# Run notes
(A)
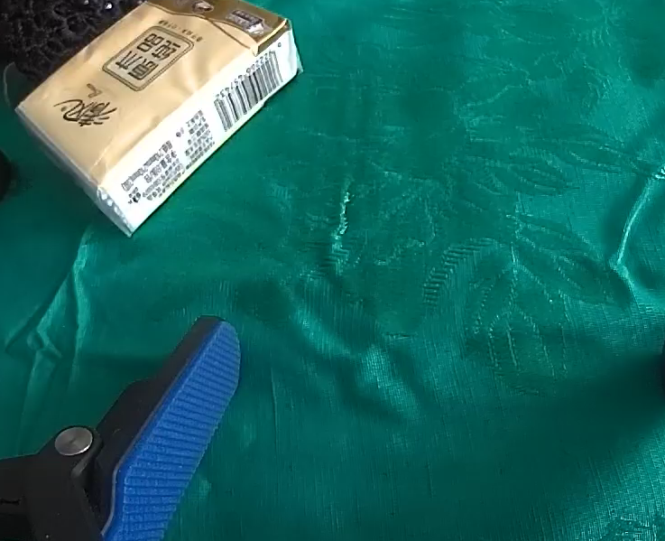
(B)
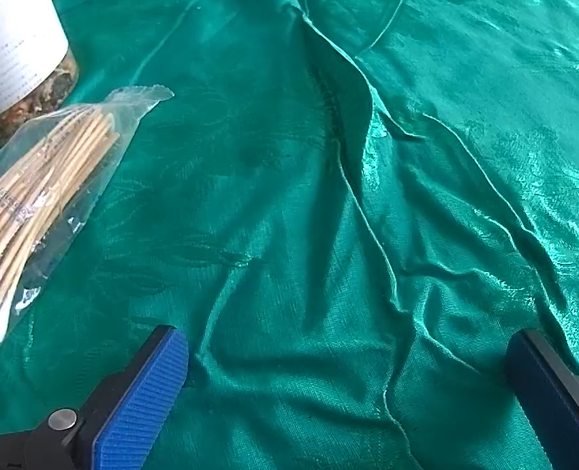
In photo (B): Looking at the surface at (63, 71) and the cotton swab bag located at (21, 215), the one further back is the surface at (63, 71).
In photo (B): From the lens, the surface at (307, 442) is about 0.10 m away.
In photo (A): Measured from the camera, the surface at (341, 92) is 0.16 m away.
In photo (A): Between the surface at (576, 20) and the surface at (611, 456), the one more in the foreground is the surface at (611, 456).
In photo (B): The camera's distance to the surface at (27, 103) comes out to 0.19 m.
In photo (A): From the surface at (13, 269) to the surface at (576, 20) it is 0.20 m.
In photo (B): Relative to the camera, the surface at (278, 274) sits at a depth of 0.13 m.
